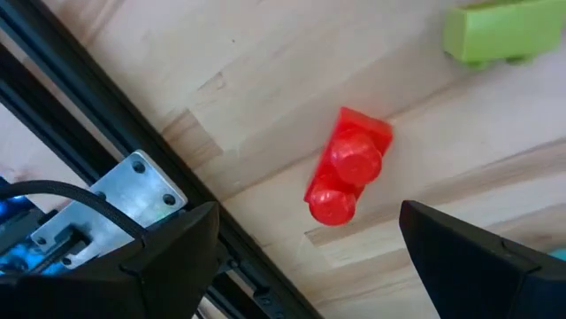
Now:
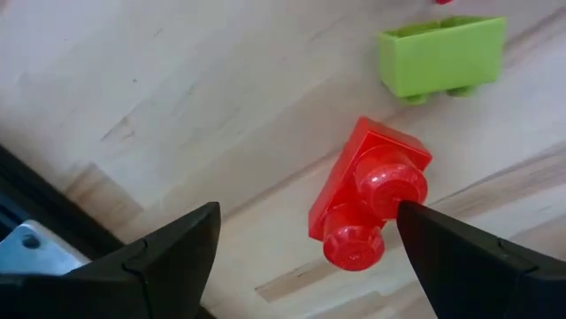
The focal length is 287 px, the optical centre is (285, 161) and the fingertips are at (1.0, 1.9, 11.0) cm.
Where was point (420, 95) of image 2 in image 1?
[481, 62]
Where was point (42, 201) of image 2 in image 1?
[147, 138]
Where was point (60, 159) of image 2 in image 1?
[162, 104]
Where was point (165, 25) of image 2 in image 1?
out of view
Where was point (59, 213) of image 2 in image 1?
[158, 149]
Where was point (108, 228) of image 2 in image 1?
[190, 166]
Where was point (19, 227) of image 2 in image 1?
[132, 154]
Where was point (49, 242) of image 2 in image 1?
[152, 169]
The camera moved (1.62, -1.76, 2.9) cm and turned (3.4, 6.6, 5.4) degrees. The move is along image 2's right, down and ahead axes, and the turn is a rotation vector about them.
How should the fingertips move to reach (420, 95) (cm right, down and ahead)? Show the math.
Same point in image 1: (481, 62)
Lens distortion: small
With the camera's turn undone = (481, 62) rotated by (-3.4, -6.6, -5.4) degrees = (424, 71)
Disparity in y = 71 − 95 = -24 px
Pixels from centre = 71 − 161 = -90 px
Depth = (focal length × move down − pixels from centre × move ahead) / disparity = (287 × (-1.76) − (-90) × 2.9) / (-24) = (-505.12 − (-261)) / (-24) = -244.12 / (-24) = 10.2 cm
Right of the camera = (x − centre x) × depth / focal length = (420 − 285) × 10.2 / 287 = 4.8 cm
Down from the camera = (y − centre y) × depth / focal length = (95 − 161) × 10.2 / 287 = -2.3 cm
Offset = (right, down, depth) − fingertips = (4.8, -2.3, 10.2) − (1.0, 1.9, 11.0) = (3.8, -4.2, -0.8) cm
Between the fingers? no
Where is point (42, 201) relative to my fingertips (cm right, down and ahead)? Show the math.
Same point in image 1: (147, 138)
Lens distortion: small
With the camera's turn undone = (147, 138) rotated by (-3.4, -6.6, -5.4) degrees = (103, 170)
Disparity in x = 103 − 42 = 61 px
Pixels from centre = 103 − 285 = -182 px
Depth = (focal length × move right − pixels from centre × move ahead) / disparity = (287 × 1.62 − (-182) × 2.9) / 61 = (464.94 − (-527.8)) / 61 = 992.74 / 61 = 16.3 cm
Right of the camera ≈ -14.0 cm
Down from the camera ≈ 2.3 cm
Offset = (right, down, depth) − fingertips = (-14.0, 2.3, 16.3) − (1.0, 1.9, 11.0) = (-15.0, 0.4, 5.3) cm
Between the fingers? no
